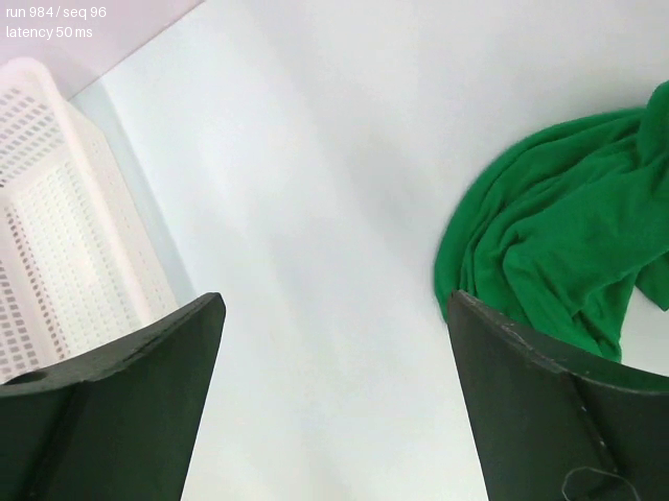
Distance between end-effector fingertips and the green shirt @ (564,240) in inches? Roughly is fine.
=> 10 in
